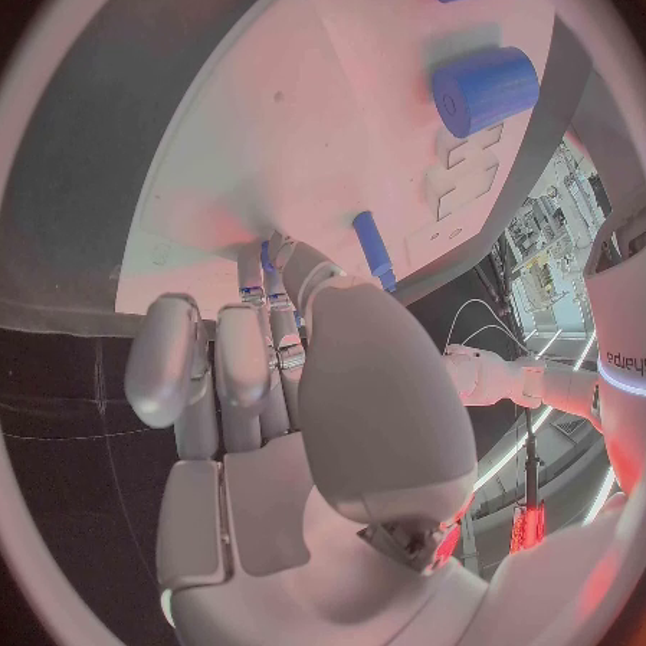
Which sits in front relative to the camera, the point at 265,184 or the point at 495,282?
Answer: The point at 265,184
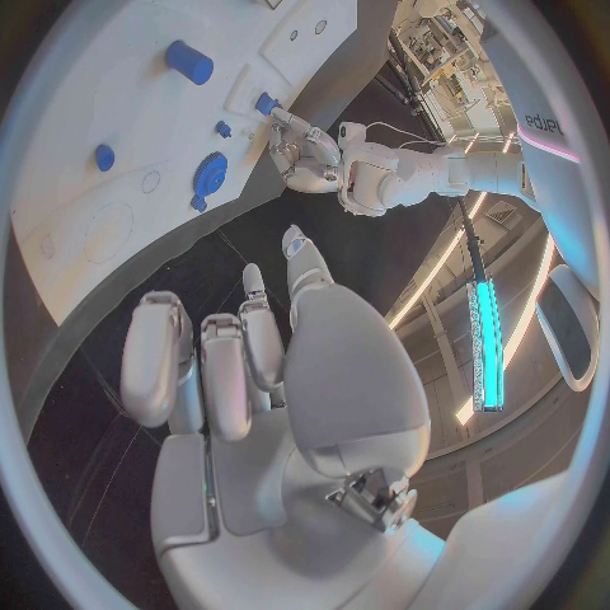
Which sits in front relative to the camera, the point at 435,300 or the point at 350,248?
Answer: The point at 350,248
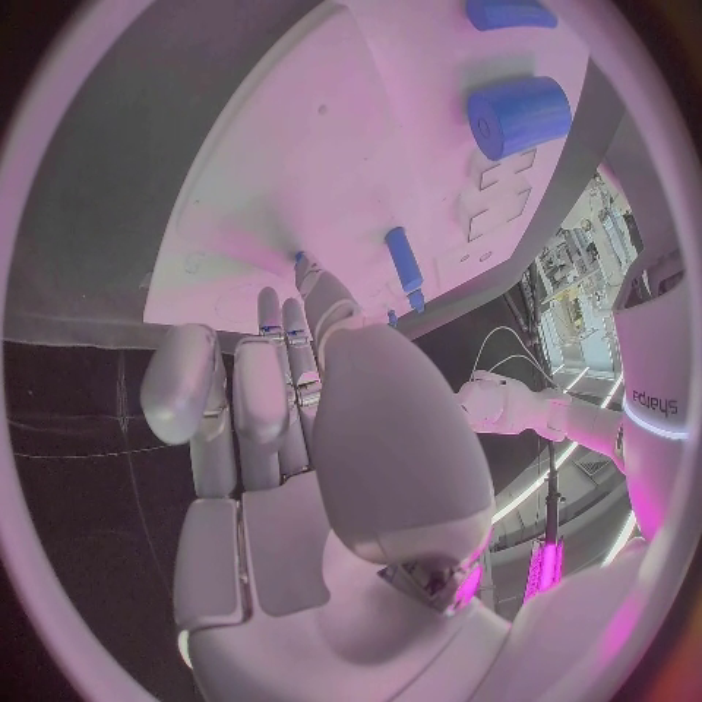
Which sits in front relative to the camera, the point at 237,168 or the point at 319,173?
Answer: The point at 237,168
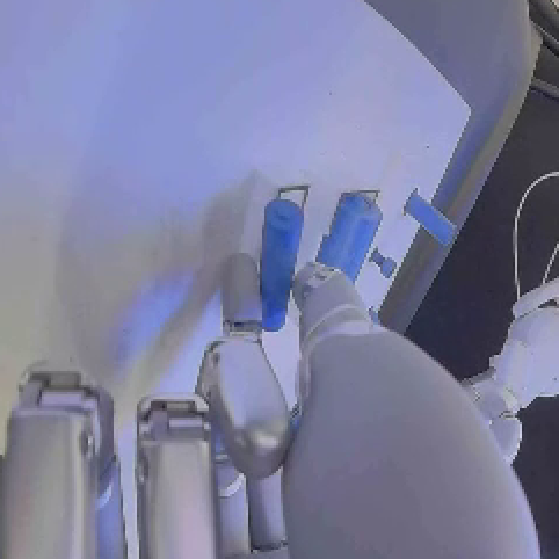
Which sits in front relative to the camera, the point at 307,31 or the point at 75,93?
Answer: The point at 75,93
